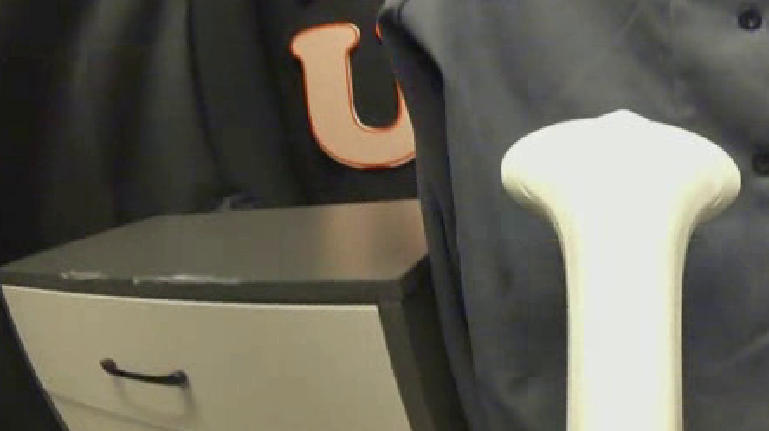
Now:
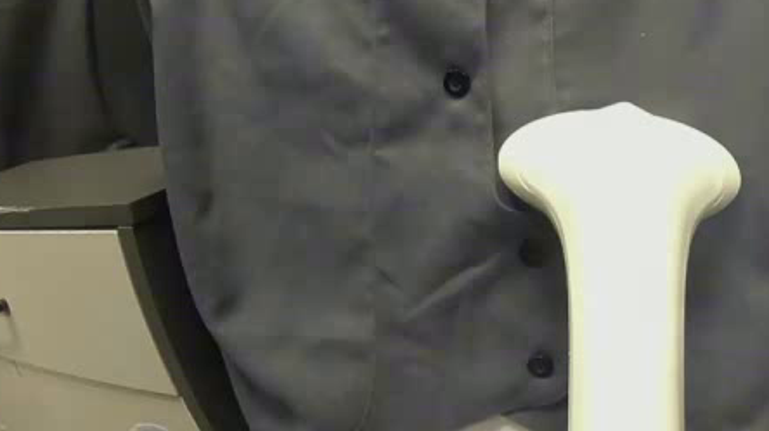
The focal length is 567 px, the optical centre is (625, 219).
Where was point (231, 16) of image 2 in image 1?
[511, 86]
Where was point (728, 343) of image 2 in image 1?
out of view
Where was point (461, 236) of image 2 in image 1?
out of view
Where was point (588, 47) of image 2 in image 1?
out of view
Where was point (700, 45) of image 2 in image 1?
out of view
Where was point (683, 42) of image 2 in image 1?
out of view
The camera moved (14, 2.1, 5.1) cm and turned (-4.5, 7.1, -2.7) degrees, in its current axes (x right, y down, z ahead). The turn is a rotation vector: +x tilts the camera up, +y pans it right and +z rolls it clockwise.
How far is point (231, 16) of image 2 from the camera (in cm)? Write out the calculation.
In image 1: (511, 86)
Lens distortion: too large to triangulate
Estimated depth ≈ 26.9 cm
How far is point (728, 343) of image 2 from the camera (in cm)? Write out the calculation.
In image 1: out of view, so can't triangulate
Estimated depth ≈ 32.6 cm
